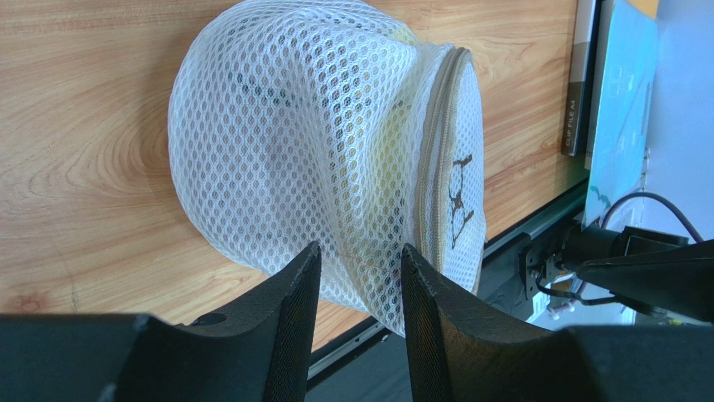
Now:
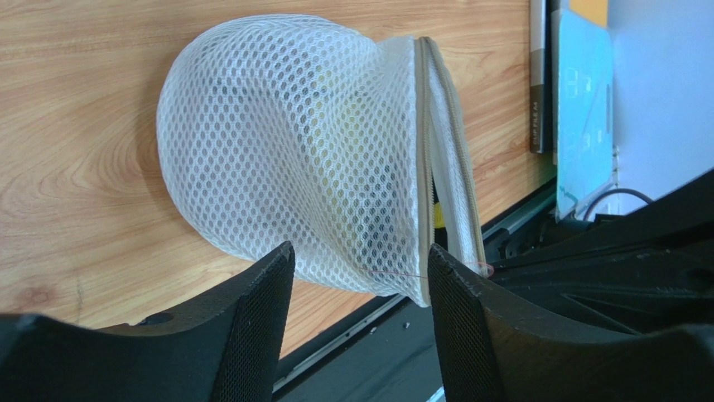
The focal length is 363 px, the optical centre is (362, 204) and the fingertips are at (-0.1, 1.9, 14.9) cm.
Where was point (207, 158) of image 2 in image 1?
[227, 166]
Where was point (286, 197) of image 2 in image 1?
[310, 209]
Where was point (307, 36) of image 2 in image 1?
[349, 38]
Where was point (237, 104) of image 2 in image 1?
[272, 107]
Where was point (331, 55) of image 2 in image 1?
[376, 64]
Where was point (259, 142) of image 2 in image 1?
[291, 150]
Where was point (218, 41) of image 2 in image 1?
[248, 23]
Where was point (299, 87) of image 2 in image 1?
[341, 96]
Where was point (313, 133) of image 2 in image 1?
[346, 153]
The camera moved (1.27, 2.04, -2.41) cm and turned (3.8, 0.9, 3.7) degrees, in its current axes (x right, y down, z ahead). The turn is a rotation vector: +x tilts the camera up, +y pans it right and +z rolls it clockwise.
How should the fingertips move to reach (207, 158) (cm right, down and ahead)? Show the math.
Same point in image 1: (227, 166)
Lens distortion: small
Without the rotation = (227, 166) rotated by (-3.8, -0.9, -3.7) degrees = (220, 199)
Disparity in y = 199 - 158 = 41 px
Pixels from centre = 199 - 204 = -5 px
Depth = (focal length * move down - pixels from centre * move ahead) / disparity = (363 * 2.04 - (-5) * (-2.41)) / 41 = (740.52 - 12.05) / 41 = 728.47 / 41 = 17.8 cm
Right of the camera = (x - centre x) * depth / focal length = (207 - 362) * 17.8 / 363 = -7.6 cm
Down from the camera = (y - centre y) * depth / focal length = (158 - 204) * 17.8 / 363 = -2.3 cm
Offset = (right, down, depth) - fingertips = (-7.6, -2.3, 17.8) - (-0.1, 1.9, 14.9) = (-7.5, -4.2, 2.9) cm
Is that point where the fingertips would close? no
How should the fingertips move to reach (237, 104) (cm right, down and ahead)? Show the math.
Same point in image 1: (272, 107)
Lens distortion: small
Without the rotation = (272, 107) rotated by (-3.8, -0.9, -3.7) degrees = (262, 138)
Disparity in y = 138 - 104 = 34 px
Pixels from centre = 138 - 204 = -66 px
Depth = (focal length * move down - pixels from centre * move ahead) / disparity = (363 * 2.04 - (-66) * (-2.41)) / 34 = (740.52 - 159.06) / 34 = 581.46 / 34 = 17.1 cm
Right of the camera = (x - centre x) * depth / focal length = (237 - 362) * 17.1 / 363 = -5.9 cm
Down from the camera = (y - centre y) * depth / focal length = (104 - 204) * 17.1 / 363 = -4.7 cm
Offset = (right, down, depth) - fingertips = (-5.9, -4.7, 17.1) - (-0.1, 1.9, 14.9) = (-5.8, -6.6, 2.2) cm
Is that point where the fingertips would close? no
